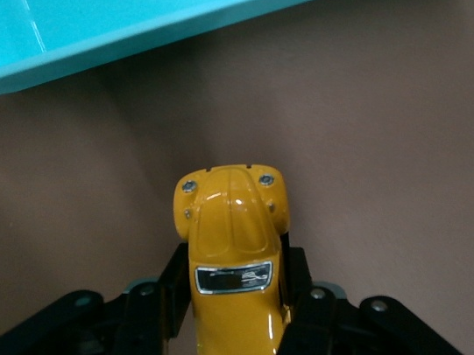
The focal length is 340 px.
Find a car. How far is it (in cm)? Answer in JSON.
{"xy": [232, 262], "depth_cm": 13.1}
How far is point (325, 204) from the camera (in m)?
0.255
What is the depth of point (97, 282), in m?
0.254
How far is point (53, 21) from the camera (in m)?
0.213
